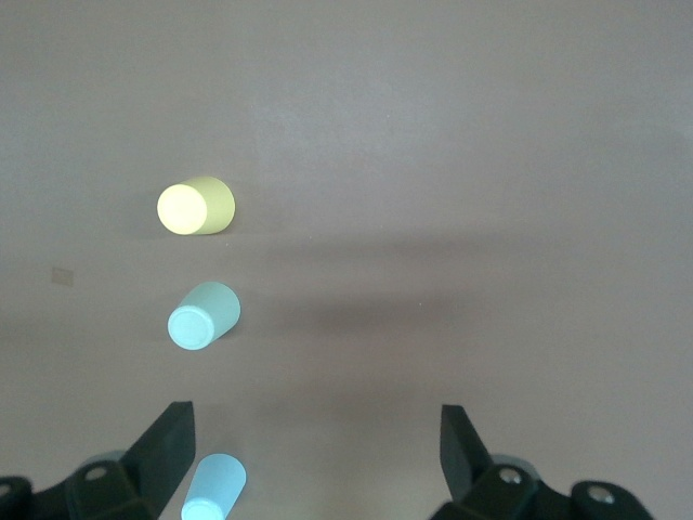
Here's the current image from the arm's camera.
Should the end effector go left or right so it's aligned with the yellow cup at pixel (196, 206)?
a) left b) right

a

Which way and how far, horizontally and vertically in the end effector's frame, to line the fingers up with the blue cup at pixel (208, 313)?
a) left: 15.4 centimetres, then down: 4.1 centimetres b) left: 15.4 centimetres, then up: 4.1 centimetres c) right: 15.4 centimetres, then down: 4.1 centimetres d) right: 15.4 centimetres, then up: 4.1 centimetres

a

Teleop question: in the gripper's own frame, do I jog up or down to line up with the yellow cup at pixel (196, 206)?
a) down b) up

b

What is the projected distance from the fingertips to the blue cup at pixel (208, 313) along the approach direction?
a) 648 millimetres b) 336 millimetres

b

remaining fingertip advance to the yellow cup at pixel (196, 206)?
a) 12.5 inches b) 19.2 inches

a

